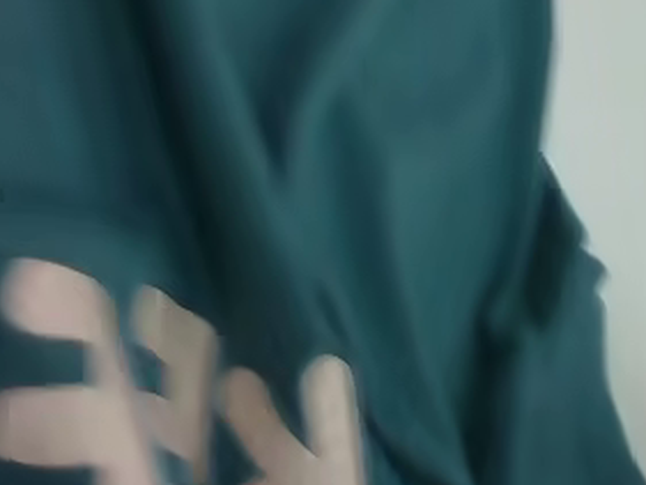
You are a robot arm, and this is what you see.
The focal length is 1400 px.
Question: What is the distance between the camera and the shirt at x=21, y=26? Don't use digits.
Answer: Twenty-six centimetres

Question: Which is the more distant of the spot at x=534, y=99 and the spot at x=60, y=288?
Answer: The spot at x=534, y=99

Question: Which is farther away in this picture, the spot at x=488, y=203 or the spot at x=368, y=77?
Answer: The spot at x=488, y=203

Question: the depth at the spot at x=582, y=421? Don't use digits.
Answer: Forty-four centimetres

